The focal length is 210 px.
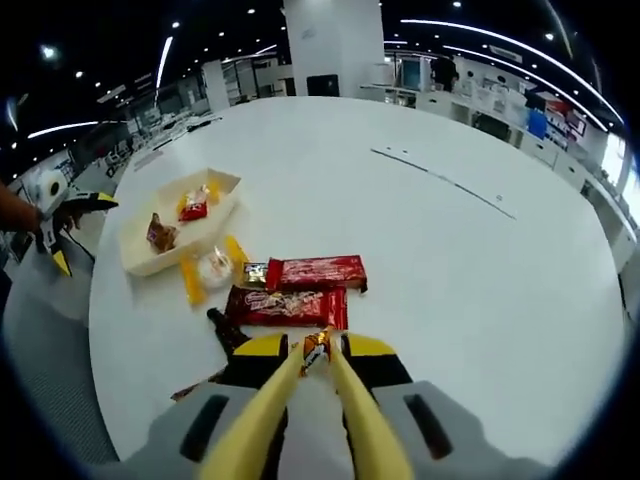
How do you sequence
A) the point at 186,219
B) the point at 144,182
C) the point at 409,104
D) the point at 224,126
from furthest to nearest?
the point at 409,104 → the point at 224,126 → the point at 144,182 → the point at 186,219

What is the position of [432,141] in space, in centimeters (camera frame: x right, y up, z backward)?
(28.5, 25.0, -41.8)

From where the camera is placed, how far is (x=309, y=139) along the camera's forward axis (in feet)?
1.473

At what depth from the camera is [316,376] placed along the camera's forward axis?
0.127m

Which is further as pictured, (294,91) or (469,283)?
(294,91)

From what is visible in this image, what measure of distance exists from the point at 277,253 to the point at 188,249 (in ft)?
0.307

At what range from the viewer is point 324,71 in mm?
2181

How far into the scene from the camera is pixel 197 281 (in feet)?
0.572

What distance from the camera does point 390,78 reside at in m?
1.850

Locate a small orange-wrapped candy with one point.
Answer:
[315, 351]

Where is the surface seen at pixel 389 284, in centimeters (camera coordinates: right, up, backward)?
(6.4, -3.6, -17.5)

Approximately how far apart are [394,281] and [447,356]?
0.082 metres

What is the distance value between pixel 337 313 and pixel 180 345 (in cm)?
14.4

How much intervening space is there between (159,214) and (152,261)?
0.163 m

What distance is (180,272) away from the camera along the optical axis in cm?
20.5

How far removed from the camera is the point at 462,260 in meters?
0.180

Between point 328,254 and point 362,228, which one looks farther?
point 362,228

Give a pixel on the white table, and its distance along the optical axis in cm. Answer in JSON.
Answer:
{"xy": [470, 270], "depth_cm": 17.0}

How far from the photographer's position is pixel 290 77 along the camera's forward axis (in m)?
2.753
